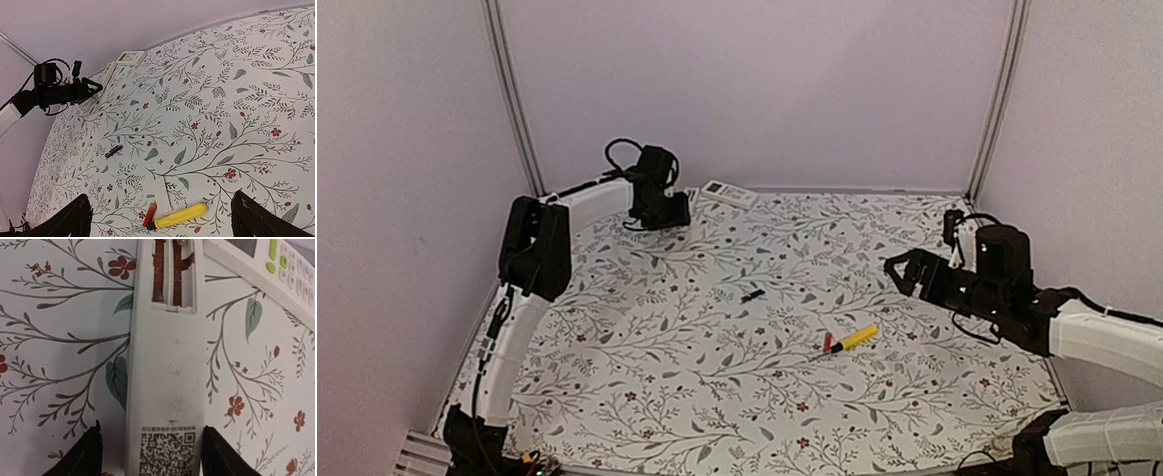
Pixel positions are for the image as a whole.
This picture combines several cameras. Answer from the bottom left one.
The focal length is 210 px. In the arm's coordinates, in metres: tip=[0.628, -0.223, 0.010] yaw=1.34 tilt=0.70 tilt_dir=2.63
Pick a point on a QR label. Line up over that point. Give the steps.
QR label: pixel (168, 454)
Spot straight below the gripper: (151, 436)
Offset right in the image ≈ 0.004 m
Offset up in the image ≈ -0.004 m
Image right, in the arm's axes = (cos(yaw), sin(yaw)) = (cos(1.34), sin(1.34)) = (0.229, 0.973)
Image up, in the arm's axes = (-sin(yaw), cos(yaw)) = (-0.973, 0.229)
Move = offset right · image right + offset up · image up = 0.004 · (0.229, 0.973) + (-0.004) · (-0.973, 0.229) = (0.005, 0.003) m
Target = tip + move = (0.628, -0.223) + (0.005, 0.003) = (0.633, -0.220) m
Distance to move = √(0.005² + 0.003²) = 0.006 m
Lined up before moving (within 0.02 m)? 0.006 < 0.02, so yes
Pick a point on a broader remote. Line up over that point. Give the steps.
Broader remote: pixel (267, 255)
Spot straight below the gripper: (151, 436)
Offset right in the image ≈ 0.086 m
Offset up in the image ≈ 0.113 m
Image right, in the arm's axes = (cos(yaw), sin(yaw)) = (cos(1.34), sin(1.34)) = (0.229, 0.973)
Image up, in the arm's axes = (-sin(yaw), cos(yaw)) = (-0.973, 0.229)
Move = offset right · image right + offset up · image up = 0.086 · (0.229, 0.973) + 0.113 · (-0.973, 0.229) = (-0.090, 0.110) m
Target = tip + move = (0.628, -0.223) + (-0.090, 0.110) = (0.538, -0.113) m
Distance to move = √((-0.090)² + 0.110²) = 0.142 m
Lined up before moving (within 0.02 m)? 0.142 ≥ 0.02, so no
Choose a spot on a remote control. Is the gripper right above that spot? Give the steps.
Remote control: pixel (168, 371)
Spot straight below the gripper: (151, 436)
Offset right in the image ≈ 0.004 m
Offset up in the image ≈ 0.033 m
Image right, in the arm's axes = (cos(yaw), sin(yaw)) = (cos(1.34), sin(1.34)) = (0.229, 0.973)
Image up, in the arm's axes = (-sin(yaw), cos(yaw)) = (-0.973, 0.229)
Move = offset right · image right + offset up · image up = 0.004 · (0.229, 0.973) + 0.033 · (-0.973, 0.229) = (-0.031, 0.011) m
Target = tip + move = (0.628, -0.223) + (-0.031, 0.011) = (0.597, -0.212) m
Distance to move = √((-0.031)² + 0.011²) = 0.033 m
Lined up (within 0.02 m)? 0.033 ≥ 0.02, so no
